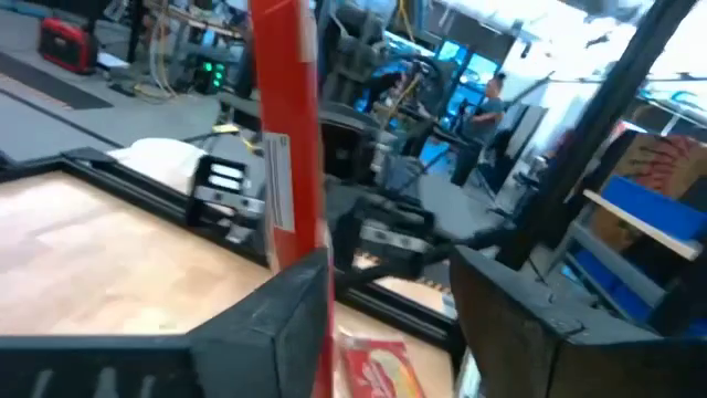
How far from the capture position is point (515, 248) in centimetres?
51.5

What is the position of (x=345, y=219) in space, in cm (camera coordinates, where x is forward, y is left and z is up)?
(25.0, 0.8, -1.2)

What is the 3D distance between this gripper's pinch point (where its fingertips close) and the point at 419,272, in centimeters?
17.7

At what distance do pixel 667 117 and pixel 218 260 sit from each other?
194.19 inches

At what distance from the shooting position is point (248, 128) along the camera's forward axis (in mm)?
961

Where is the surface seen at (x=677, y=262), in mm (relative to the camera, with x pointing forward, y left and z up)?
(2181, -1981, -371)

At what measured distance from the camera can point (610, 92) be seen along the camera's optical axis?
17.03 inches

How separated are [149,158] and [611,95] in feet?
2.65

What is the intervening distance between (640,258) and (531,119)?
8.578ft

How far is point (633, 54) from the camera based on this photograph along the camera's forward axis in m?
0.42

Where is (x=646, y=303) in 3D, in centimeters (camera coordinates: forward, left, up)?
(216.7, -177.9, -61.9)

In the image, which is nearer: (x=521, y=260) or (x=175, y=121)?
(x=521, y=260)

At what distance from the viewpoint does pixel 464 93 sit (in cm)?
449.1

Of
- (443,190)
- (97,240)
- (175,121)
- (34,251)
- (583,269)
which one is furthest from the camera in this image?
(175,121)

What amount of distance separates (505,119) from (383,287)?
15.210ft

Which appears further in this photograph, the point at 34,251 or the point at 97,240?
the point at 97,240

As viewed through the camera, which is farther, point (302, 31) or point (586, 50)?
point (586, 50)

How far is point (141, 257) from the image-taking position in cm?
49.6

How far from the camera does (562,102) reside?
4.52 metres

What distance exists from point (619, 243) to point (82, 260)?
3424 millimetres

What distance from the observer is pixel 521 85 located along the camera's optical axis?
468.0 cm

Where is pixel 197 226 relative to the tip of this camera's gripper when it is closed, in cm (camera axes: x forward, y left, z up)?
(16.6, 13.3, 0.1)

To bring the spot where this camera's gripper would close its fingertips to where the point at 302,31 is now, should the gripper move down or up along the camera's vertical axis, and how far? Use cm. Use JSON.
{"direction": "up", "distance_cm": 6.7}

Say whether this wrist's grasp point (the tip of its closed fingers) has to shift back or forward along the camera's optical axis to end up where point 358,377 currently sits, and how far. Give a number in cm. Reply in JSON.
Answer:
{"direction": "forward", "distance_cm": 33.6}

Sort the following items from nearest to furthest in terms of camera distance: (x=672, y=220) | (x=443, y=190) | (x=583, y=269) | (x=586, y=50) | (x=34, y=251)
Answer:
(x=34, y=251), (x=443, y=190), (x=672, y=220), (x=583, y=269), (x=586, y=50)

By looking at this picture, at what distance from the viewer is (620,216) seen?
272.0 cm

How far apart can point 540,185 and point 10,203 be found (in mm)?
731
